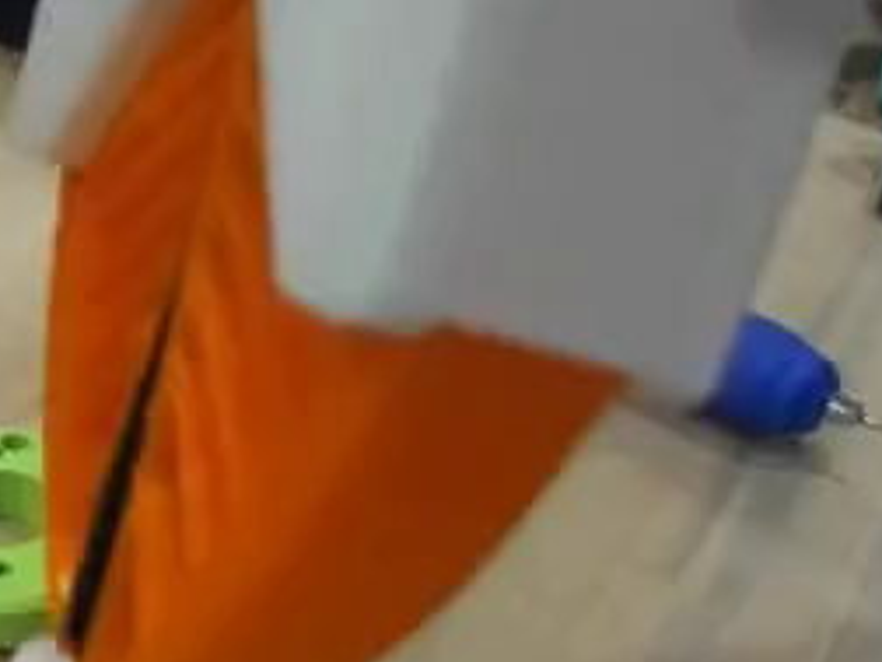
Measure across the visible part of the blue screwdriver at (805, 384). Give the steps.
Actual size ≈ 3.8 cm
Opposite edges: (781, 437), (821, 351)
Apparent size = sqrt((821 - 781)^2 + (437 - 351)^2) = 95 px
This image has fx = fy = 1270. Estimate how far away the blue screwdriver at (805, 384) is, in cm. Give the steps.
Distance = focal length * actual size / apparent size = 1270 * 3.8 / 95 = 50.8 cm
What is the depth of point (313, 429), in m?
0.11
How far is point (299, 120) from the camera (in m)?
0.10
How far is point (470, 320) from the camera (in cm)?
9.7
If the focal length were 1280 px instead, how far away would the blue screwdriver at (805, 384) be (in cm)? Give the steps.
Distance = focal length * actual size / apparent size = 1280 * 3.8 / 95 = 51.2 cm
